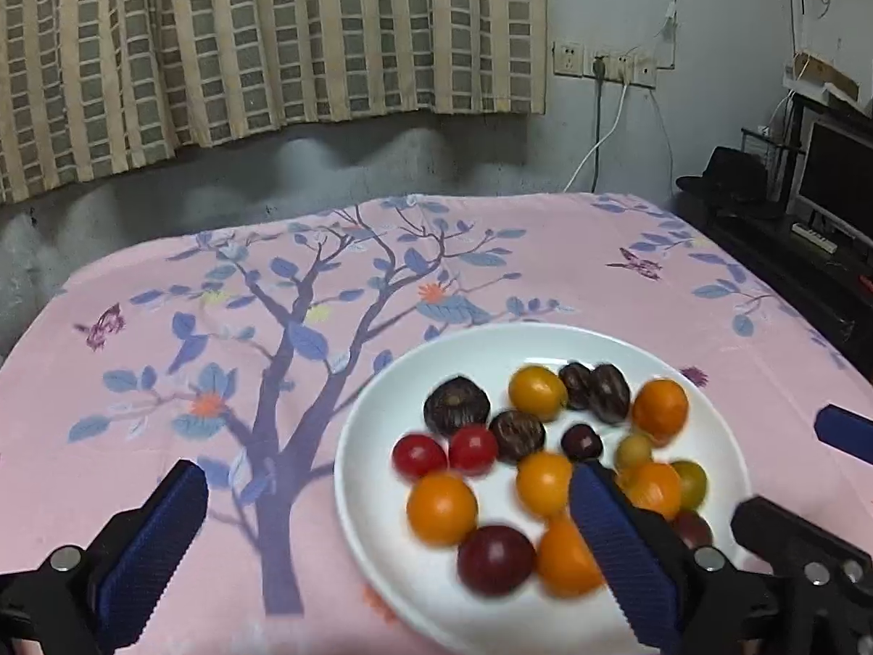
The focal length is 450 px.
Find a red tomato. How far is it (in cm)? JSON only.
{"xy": [418, 454], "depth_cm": 24.8}
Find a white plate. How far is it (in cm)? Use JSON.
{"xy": [379, 561], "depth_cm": 19.7}
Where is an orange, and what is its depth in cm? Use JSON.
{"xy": [660, 409], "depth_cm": 24.6}
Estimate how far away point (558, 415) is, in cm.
29.2
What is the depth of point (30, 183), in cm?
73.0
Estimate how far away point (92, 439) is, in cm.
29.1
